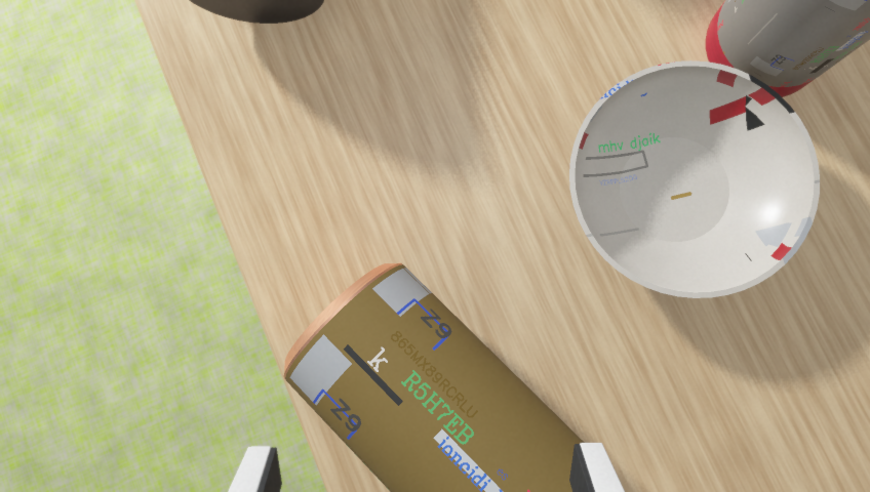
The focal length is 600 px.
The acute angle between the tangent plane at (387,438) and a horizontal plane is 24 deg.
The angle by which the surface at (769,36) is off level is 90 deg.
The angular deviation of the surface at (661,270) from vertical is 49 deg.
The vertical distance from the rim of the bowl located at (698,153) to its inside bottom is 0.9 in.
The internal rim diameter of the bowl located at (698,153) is 3.8 in.
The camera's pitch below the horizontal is 82 deg.
